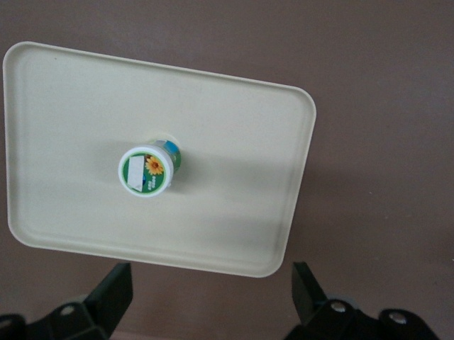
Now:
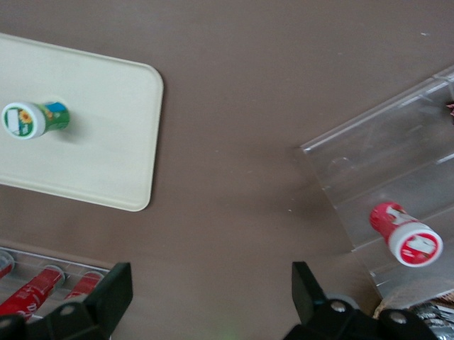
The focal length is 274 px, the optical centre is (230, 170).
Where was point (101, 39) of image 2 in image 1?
[235, 56]
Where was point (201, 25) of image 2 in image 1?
[367, 36]
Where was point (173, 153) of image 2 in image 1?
[315, 198]
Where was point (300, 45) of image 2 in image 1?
out of view
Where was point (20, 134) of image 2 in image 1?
[144, 190]
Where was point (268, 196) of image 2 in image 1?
[429, 244]
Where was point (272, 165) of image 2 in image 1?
[438, 206]
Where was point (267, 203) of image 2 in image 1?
[426, 253]
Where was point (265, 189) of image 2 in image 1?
[426, 236]
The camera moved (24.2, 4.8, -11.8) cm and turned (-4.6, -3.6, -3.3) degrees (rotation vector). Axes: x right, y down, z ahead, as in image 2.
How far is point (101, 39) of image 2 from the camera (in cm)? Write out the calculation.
Match in image 1: (235, 56)
Lens distortion: small
Corrected for the turn = (235, 56) rotated by (4.6, 3.6, 3.3) degrees = (260, 30)
Shift in x = 260 - 101 = 159 px
Pixels from centre = 260 - 230 = 30 px
Depth = (focal length · move right - pixels from centre · move ahead) / shift = (274 · 24.2 - 30 · (-11.8)) / 159 = (6630.8 - (-354)) / 159 = 6984.8 / 159 = 43.9 cm
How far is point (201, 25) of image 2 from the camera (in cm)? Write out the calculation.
Match in image 1: (367, 36)
Lens distortion: small
Corrected for the turn = (367, 36) rotated by (4.6, 3.6, 3.3) degrees = (405, 11)
Shift in x = 405 - 201 = 204 px
Pixels from centre = 405 - 230 = 175 px
Depth = (focal length · move right - pixels from centre · move ahead) / shift = (274 · 24.2 - 175 · (-11.8)) / 204 = (6630.8 - (-2065)) / 204 = 8695.8 / 204 = 42.6 cm
